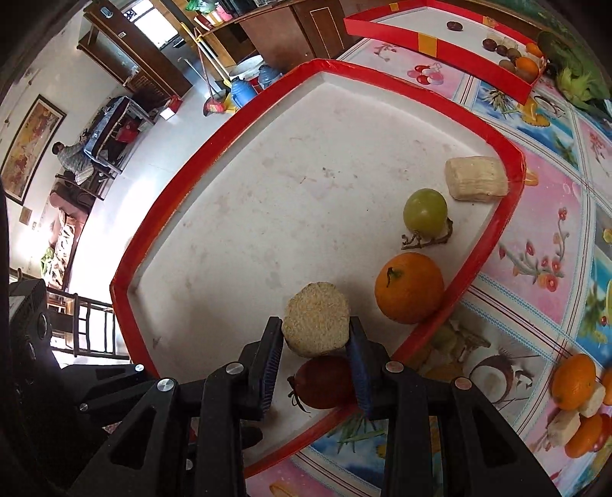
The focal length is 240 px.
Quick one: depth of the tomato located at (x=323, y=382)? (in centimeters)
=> 10.3 cm
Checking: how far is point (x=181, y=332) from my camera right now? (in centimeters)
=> 16.0 cm
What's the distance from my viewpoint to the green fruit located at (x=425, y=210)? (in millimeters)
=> 111 mm
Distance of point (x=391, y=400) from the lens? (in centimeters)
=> 6.6 cm
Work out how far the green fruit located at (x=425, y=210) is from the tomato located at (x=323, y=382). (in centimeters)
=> 10.1 cm
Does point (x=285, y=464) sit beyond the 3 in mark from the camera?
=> yes
